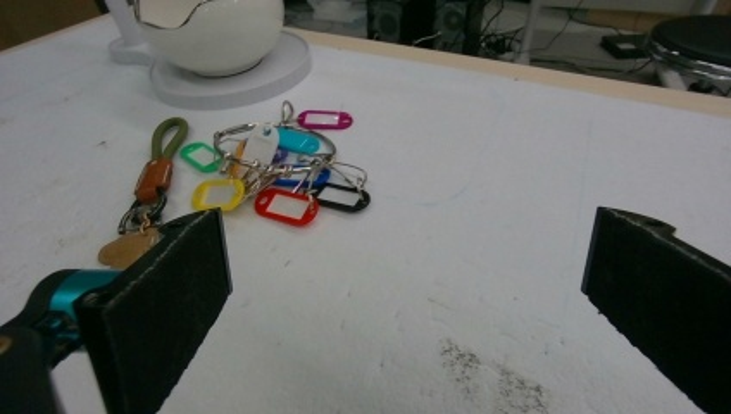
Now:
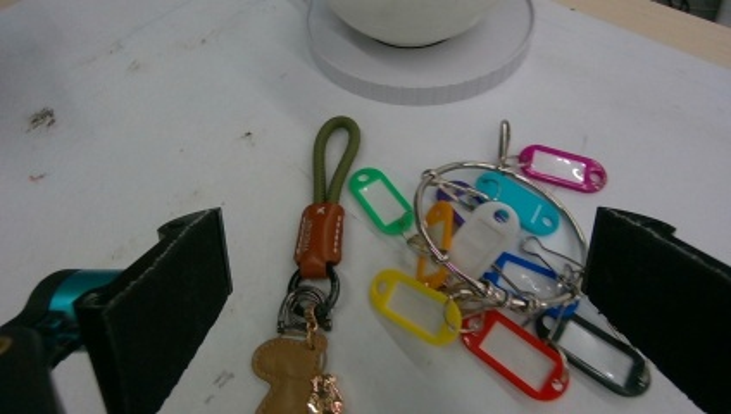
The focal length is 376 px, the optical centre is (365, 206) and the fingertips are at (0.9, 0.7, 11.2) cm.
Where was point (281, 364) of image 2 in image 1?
[121, 250]
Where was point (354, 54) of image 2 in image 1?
[186, 86]
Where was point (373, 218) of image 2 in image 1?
[196, 166]
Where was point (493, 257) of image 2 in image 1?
[269, 158]
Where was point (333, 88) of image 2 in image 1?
[172, 109]
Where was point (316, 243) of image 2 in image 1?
[150, 179]
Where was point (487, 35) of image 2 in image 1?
[277, 62]
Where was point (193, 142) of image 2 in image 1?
[55, 154]
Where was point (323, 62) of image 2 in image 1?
[162, 94]
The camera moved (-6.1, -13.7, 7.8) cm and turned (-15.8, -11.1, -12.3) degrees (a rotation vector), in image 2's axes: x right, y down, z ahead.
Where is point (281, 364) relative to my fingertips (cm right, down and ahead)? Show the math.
Match in image 1: (121, 250)
Lens distortion: small
Corrected for the turn = (121, 250) rotated by (15.8, 11.1, 12.3) degrees = (217, 105)
Shift in y = 105 - 364 = -259 px
Pixels from centre = 105 - 206 = -101 px
Depth = (focal length * move down - pixels from centre * move ahead) / shift = (376 * (-13.7) - (-101) * 7.8) / (-259) = (-5151.2 - (-787.8)) / (-259) = -4363.4 / (-259) = 16.8 cm
Right of the camera = (x - centre x) * depth / focal length = (281 - 365) * 16.8 / 376 = -3.8 cm
Down from the camera = (y - centre y) * depth / focal length = (364 - 206) * 16.8 / 376 = 7.1 cm
From the fingertips = (right, down, depth) - fingertips = (-3.8, 7.1, 16.8) - (0.9, 0.7, 11.2) = (-4.7, 6.4, 5.6) cm
Would the fingertips close on that exact spot? no
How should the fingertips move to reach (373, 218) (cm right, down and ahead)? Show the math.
Match in image 1: (196, 166)
Lens distortion: small
Corrected for the turn = (196, 166) rotated by (15.8, 11.1, 12.3) degrees = (291, 33)
Shift in y = 33 - 218 = -185 px
Pixels from centre = 33 - 206 = -173 px
Depth = (focal length * move down - pixels from centre * move ahead) / shift = (376 * (-13.7) - (-173) * 7.8) / (-185) = (-5151.2 - (-1349.4)) / (-185) = -3801.8 / (-185) = 20.6 cm
Right of the camera = (x - centre x) * depth / focal length = (373 - 365) * 20.6 / 376 = 0.4 cm
Down from the camera = (y - centre y) * depth / focal length = (218 - 206) * 20.6 / 376 = 0.7 cm
From the fingertips = (right, down, depth) - fingertips = (0.4, 0.7, 20.6) - (0.9, 0.7, 11.2) = (-0.5, 0.0, 9.4) cm
Would the fingertips close on that exact spot? no
